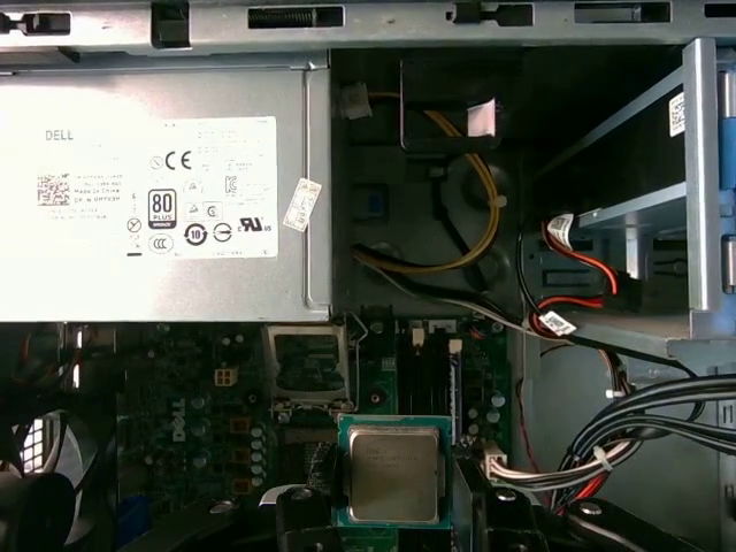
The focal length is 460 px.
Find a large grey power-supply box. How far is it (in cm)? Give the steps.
Position in the image: (167, 178)
Opposite edges: (166, 59), (166, 320)
Size in pixels = 320 - 59 = 261 px
Actual size ≈ 8.0 cm
Distance from the camera = focal length * actual size / size in pixels = 460 * 8.0 / 261 = 14.1 cm
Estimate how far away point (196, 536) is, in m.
0.09
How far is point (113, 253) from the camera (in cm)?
13.9
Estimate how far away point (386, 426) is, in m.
0.15
